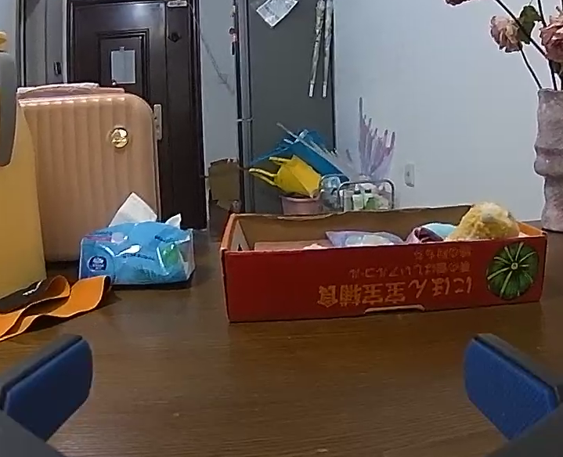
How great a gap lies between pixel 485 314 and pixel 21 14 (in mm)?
4030

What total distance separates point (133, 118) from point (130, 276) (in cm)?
22.6

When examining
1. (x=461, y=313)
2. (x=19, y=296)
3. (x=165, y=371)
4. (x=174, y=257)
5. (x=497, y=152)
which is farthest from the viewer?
(x=497, y=152)

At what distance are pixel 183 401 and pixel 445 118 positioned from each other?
1702mm

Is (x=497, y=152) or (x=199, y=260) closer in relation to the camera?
(x=199, y=260)

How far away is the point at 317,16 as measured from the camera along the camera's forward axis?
10.777 ft

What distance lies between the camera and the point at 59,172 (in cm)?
74.9

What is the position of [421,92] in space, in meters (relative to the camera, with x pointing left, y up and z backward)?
(-0.520, 0.499, -2.084)

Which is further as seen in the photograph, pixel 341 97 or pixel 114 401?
pixel 341 97

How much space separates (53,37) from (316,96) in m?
2.441

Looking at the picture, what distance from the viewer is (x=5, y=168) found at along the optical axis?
23.75 inches

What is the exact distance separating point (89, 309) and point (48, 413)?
0.501m

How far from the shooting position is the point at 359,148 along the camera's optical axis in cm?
291.5

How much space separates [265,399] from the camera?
394 mm

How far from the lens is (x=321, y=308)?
21.76 inches

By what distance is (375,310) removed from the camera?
1.829 feet

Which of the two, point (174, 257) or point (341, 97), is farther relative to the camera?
point (341, 97)

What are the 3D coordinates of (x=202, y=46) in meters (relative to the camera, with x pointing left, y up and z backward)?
(0.688, 1.574, -4.879)

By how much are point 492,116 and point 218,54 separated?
369.7 centimetres

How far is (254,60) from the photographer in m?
3.294

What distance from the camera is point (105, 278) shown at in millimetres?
614

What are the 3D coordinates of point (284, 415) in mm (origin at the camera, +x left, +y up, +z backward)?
(-2, -123, -371)

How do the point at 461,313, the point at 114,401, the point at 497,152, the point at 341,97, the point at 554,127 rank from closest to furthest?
the point at 114,401 → the point at 461,313 → the point at 554,127 → the point at 497,152 → the point at 341,97
